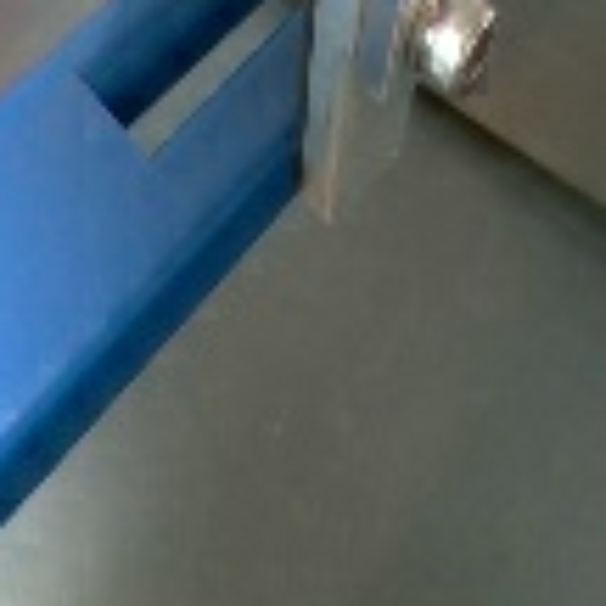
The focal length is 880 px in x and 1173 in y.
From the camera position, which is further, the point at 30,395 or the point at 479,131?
the point at 479,131

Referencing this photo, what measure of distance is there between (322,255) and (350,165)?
5.09 inches

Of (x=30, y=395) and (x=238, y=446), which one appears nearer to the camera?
(x=30, y=395)

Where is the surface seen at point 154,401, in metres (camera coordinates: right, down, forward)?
(-0.040, 0.019, 0.230)

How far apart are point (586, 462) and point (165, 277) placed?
154 mm

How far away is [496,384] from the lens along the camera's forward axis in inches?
9.65

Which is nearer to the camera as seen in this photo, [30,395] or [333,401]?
[30,395]

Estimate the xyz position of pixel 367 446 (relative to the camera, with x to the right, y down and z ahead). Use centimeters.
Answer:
(1.6, 2.8, 23.3)

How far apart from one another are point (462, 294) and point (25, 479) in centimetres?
16.8

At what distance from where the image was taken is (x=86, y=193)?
0.402 feet

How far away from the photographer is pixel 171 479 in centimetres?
22.1

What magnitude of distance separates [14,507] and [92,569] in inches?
4.08

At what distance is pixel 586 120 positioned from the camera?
264 mm

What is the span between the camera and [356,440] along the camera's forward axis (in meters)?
0.233

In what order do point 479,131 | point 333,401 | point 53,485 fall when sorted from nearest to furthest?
point 53,485
point 333,401
point 479,131

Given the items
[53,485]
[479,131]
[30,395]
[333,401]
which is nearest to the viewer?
[30,395]

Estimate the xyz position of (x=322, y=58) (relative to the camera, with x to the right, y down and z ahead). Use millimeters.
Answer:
(2, -24, 115)

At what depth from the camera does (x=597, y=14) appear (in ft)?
0.854

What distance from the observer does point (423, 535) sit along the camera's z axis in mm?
224

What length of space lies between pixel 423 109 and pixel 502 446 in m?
0.090

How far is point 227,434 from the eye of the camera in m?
0.229

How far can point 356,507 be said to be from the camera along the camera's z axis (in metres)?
0.225

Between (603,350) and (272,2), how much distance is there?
13.6cm
